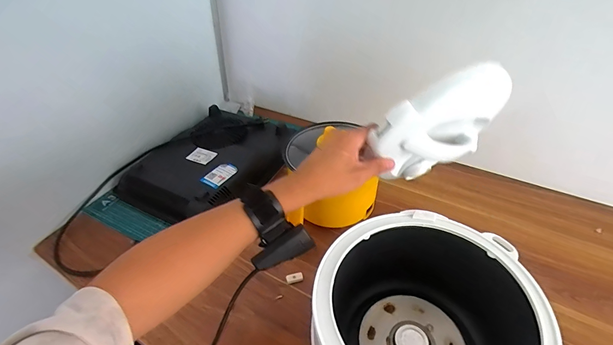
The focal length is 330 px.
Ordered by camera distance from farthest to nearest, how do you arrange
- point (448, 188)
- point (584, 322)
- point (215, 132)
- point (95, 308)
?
point (215, 132), point (448, 188), point (584, 322), point (95, 308)

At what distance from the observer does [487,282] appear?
14.83 inches

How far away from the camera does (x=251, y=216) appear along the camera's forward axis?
0.350 metres

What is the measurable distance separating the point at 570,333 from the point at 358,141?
0.383m

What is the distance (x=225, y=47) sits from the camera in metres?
0.835

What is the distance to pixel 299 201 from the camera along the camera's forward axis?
1.202 ft

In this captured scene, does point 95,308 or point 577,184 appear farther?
point 577,184

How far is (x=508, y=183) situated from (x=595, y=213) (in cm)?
14.3

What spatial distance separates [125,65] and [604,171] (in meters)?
0.906

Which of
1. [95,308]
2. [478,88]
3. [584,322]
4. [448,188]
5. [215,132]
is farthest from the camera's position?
[215,132]

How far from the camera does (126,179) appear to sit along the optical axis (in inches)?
26.22

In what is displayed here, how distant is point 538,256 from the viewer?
52.0cm

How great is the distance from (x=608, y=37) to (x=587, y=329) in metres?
0.549

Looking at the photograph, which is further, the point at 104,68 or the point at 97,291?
the point at 104,68

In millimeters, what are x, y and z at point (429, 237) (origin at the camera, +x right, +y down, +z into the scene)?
(154, 82, 411)

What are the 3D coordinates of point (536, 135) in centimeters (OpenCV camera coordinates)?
(47.9, -7.6, 68.1)

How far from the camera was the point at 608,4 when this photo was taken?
63.8cm

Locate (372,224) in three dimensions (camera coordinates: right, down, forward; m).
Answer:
(0.074, 0.058, 0.367)

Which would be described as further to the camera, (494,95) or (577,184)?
(577,184)

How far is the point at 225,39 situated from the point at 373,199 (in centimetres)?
55.0

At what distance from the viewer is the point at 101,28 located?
42.0 cm

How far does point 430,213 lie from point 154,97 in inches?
24.60

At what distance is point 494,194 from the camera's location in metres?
0.638
